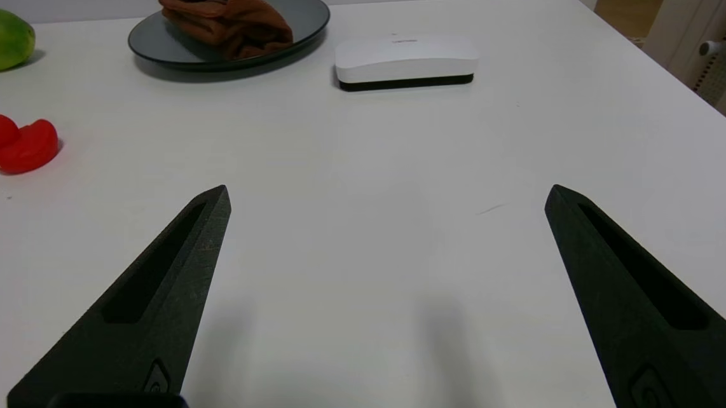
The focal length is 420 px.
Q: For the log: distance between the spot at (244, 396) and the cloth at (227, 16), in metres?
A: They're about 0.344 m apart.
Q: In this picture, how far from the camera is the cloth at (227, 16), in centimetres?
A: I'd say 38.9 cm.
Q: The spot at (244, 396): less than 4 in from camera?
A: No
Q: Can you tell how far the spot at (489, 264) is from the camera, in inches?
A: Looks like 9.0 in.
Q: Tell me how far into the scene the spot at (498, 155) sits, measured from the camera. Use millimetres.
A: Roughly 304 mm.
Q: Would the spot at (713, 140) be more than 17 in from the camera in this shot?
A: No
